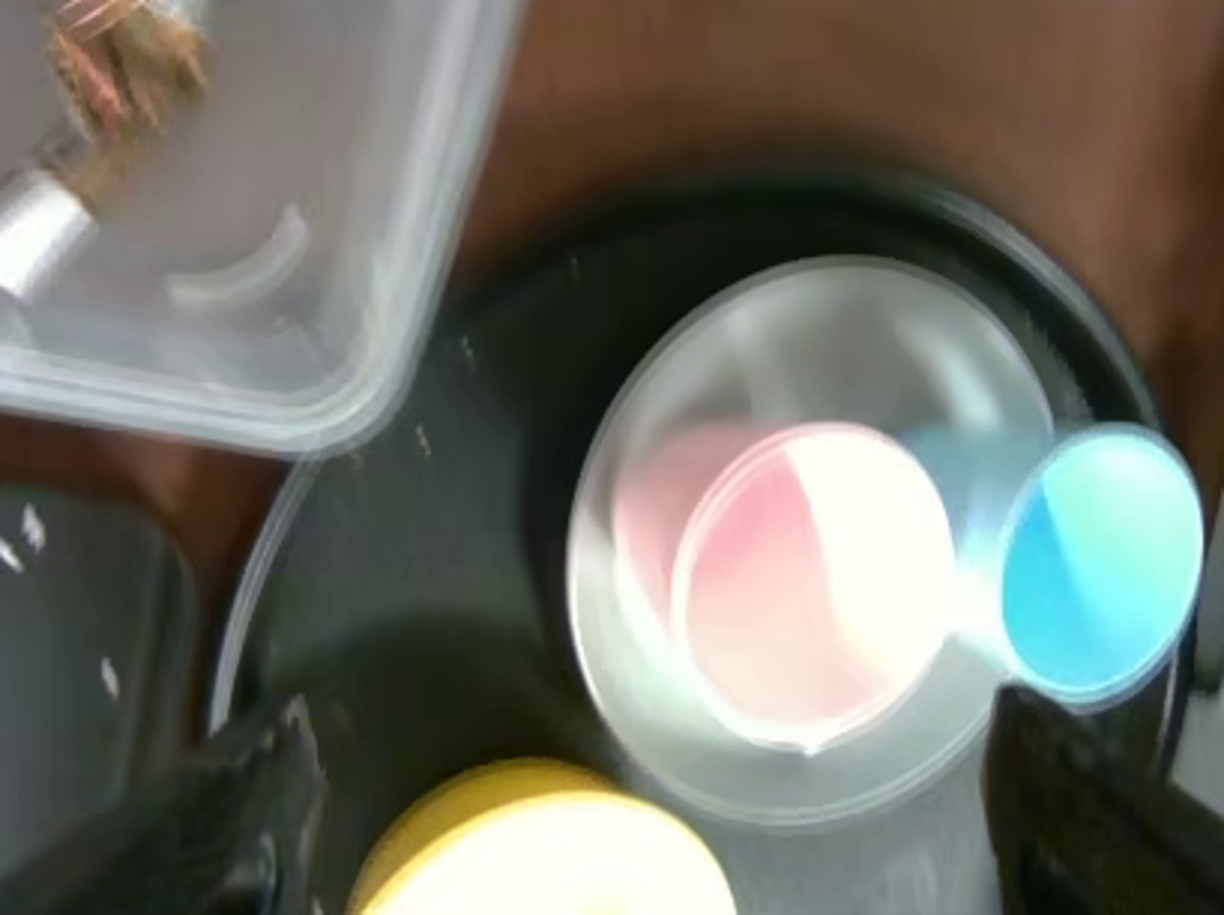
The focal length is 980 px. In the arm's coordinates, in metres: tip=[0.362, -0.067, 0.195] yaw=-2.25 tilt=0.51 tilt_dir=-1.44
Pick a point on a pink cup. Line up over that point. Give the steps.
Pink cup: pixel (785, 542)
Going straight down, the gripper lands at: (401, 450)
Error right in the image ≈ 0.082 m
Error up in the image ≈ -0.015 m
Image right, in the arm's axes = (cos(yaw), sin(yaw)) = (cos(-2.25), sin(-2.25)) = (-0.628, -0.778)
Image up, in the arm's axes = (-sin(yaw), cos(yaw)) = (0.778, -0.628)
Move = error right × image right + error up × image up = 0.082 × (-0.628, -0.778) + (-0.015) × (0.778, -0.628) = (-0.063, -0.054) m
Goal = tip + move = (0.362, -0.067) + (-0.063, -0.054) = (0.299, -0.121) m
Distance to move = √((-0.063)² + (-0.054)²) = 0.083 m
Lined up before moving (within 0.02 m)? 0.083 ≥ 0.02, so no
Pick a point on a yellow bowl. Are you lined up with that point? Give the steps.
Yellow bowl: pixel (525, 853)
Going straight down, the gripper lands at: (401, 450)
Error right in the image ≈ 0.026 m
Error up in the image ≈ -0.105 m
Image right, in the arm's axes = (cos(yaw), sin(yaw)) = (cos(-2.25), sin(-2.25)) = (-0.628, -0.778)
Image up, in the arm's axes = (-sin(yaw), cos(yaw)) = (0.778, -0.628)
Move = error right × image right + error up × image up = 0.026 × (-0.628, -0.778) + (-0.105) × (0.778, -0.628) = (-0.098, 0.046) m
Goal = tip + move = (0.362, -0.067) + (-0.098, 0.046) = (0.264, -0.021) m
Distance to move = √((-0.098)² + 0.046²) = 0.108 m
Lined up (within 0.02 m)? 0.108 ≥ 0.02, so no
